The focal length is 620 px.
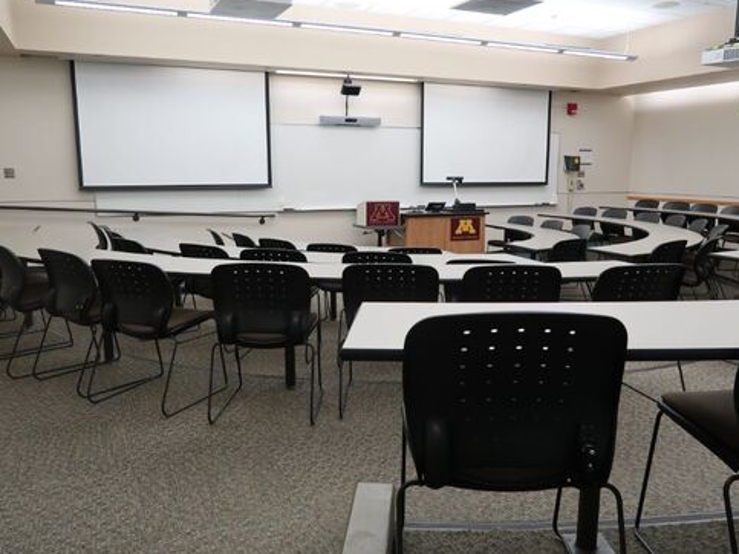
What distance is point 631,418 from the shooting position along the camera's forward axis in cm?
335

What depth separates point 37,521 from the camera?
2.35m

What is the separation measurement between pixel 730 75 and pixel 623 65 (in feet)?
5.27

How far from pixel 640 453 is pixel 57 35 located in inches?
293

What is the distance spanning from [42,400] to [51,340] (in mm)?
1439

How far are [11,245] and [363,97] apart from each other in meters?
5.67

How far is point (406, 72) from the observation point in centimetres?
903

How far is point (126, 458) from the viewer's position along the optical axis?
288 cm

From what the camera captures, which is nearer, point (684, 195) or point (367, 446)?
point (367, 446)

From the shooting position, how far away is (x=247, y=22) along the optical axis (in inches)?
307

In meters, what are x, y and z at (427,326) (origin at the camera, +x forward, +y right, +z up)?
(1.43, 0.13, -0.11)

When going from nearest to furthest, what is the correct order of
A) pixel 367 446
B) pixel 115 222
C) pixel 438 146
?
pixel 367 446, pixel 115 222, pixel 438 146

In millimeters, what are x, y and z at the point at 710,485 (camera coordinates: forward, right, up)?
(2594, 1453, -890)

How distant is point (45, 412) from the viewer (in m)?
3.45

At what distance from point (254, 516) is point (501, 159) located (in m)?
8.78

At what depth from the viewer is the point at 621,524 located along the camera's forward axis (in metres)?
1.59

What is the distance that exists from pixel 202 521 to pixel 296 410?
115 centimetres

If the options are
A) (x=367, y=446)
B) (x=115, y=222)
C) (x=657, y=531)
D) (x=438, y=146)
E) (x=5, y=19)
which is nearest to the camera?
(x=657, y=531)

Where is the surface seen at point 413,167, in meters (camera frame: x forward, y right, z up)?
(9.70, 0.69, 1.71)

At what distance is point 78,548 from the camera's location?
7.12 feet

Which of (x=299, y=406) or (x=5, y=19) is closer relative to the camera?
(x=299, y=406)

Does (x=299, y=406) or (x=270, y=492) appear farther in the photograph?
(x=299, y=406)

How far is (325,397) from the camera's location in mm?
3670
